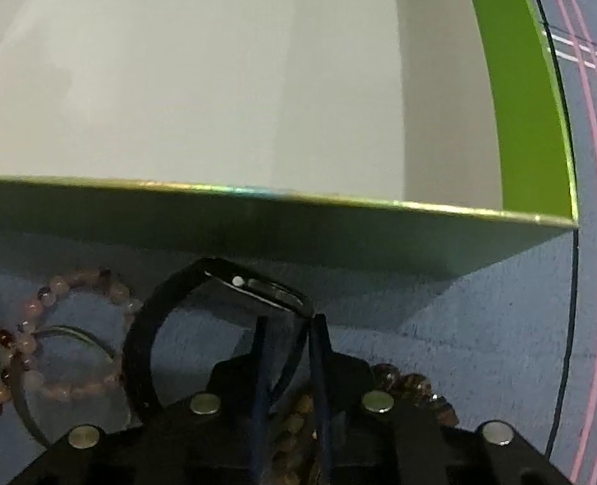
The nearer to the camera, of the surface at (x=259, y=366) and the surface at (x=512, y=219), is the surface at (x=512, y=219).
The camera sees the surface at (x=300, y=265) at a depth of 14.4 centimeters.
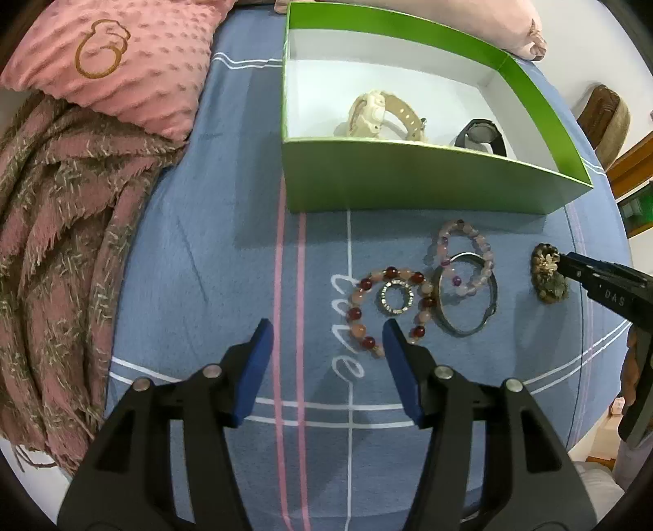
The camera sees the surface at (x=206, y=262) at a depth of 15.0 centimeters.
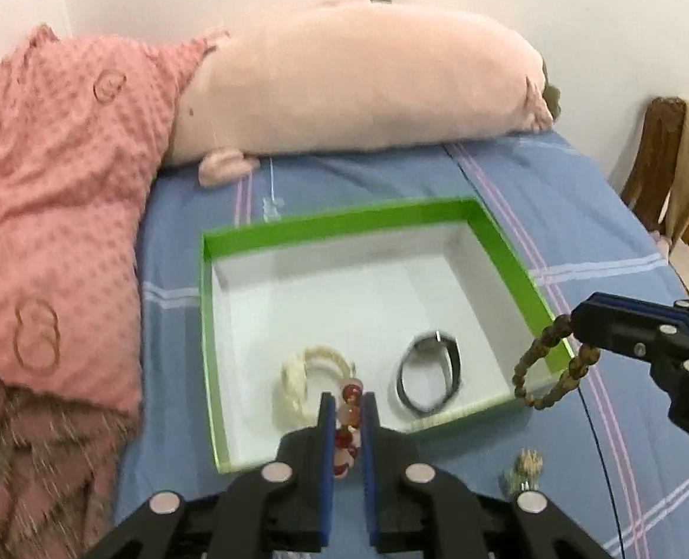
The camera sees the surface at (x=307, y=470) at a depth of 7.7 centimeters.
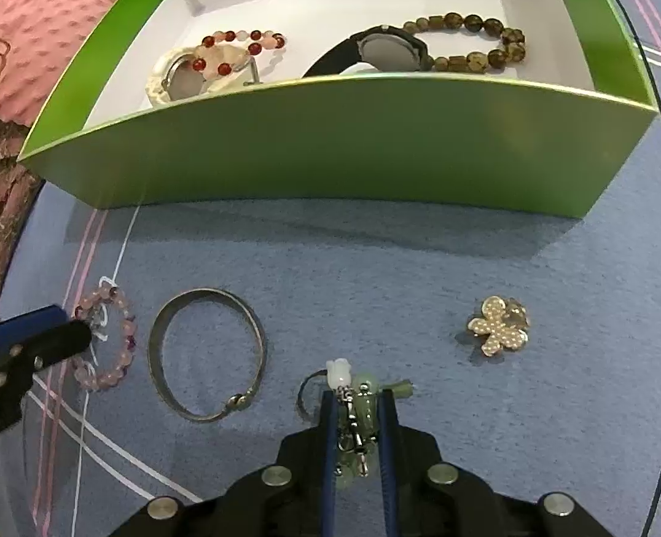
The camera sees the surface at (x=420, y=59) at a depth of 15.4 centimeters.
